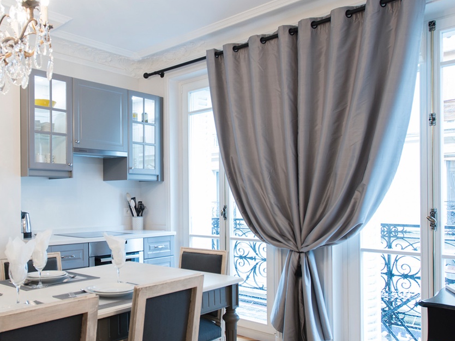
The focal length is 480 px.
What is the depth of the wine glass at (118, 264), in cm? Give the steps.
Endpoints: (118, 251), (118, 282)
Actual size ≈ 15.5 cm
Size in pixels = 282 - 251 = 31 px
Distance = focal length * actual size / size in pixels = 480 * 15.5 / 31 = 240.0 cm
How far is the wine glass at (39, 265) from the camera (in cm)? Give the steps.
Endpoints: (42, 249), (36, 287)
Actual size ≈ 18.0 cm
Size in pixels = sqrt((42 - 36)^2 + (287 - 249)^2) = 38 px
Distance = focal length * actual size / size in pixels = 480 * 18.0 / 38 = 227.4 cm
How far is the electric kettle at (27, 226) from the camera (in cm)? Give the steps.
Endpoints: (24, 211), (27, 238)
Actual size ≈ 23.7 cm
Size in pixels = sqrt((27 - 24)^2 + (238 - 211)^2) = 27 px
Distance = focal length * actual size / size in pixels = 480 * 23.7 / 27 = 421.3 cm
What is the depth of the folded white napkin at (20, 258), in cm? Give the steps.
Endpoints: (27, 241), (15, 285)
Actual size ≈ 18.5 cm
Size in pixels = sqrt((27 - 15)^2 + (285 - 241)^2) = 46 px
Distance = focal length * actual size / size in pixels = 480 * 18.5 / 46 = 193.0 cm
